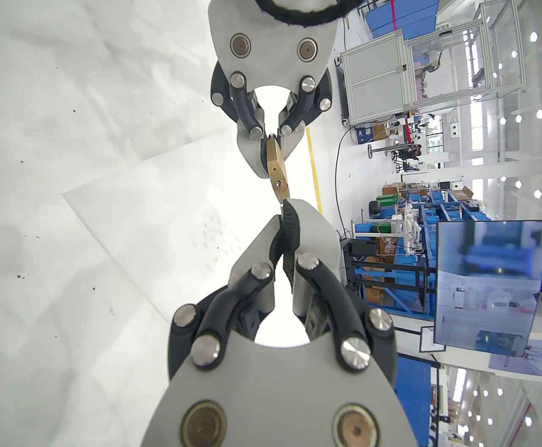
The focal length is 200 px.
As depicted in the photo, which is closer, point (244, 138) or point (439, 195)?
point (244, 138)

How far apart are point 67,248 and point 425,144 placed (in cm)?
747.6

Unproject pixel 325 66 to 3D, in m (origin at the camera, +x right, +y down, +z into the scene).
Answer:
(0.030, -0.090, 0.118)

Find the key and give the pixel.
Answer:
[280, 206]

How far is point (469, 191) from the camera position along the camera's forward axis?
471.3 cm

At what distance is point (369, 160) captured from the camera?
423.5cm

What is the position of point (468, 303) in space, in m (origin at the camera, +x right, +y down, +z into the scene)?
(1.831, 0.842, 1.801)

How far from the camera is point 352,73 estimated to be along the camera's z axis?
112.36 inches

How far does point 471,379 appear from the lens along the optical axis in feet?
11.851

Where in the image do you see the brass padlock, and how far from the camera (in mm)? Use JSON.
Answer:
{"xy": [274, 166], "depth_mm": 143}

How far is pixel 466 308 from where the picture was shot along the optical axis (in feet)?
5.999

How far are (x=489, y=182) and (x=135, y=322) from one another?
733.5 cm

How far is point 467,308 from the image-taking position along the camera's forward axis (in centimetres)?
182.2

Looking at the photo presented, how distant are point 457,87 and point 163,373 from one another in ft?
12.848

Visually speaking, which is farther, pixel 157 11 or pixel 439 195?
pixel 439 195

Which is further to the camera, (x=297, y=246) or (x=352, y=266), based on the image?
(x=352, y=266)

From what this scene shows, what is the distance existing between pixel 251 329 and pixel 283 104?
42.5cm

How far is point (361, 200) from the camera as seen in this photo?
12.022 feet

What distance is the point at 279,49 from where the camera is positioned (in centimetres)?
11.1
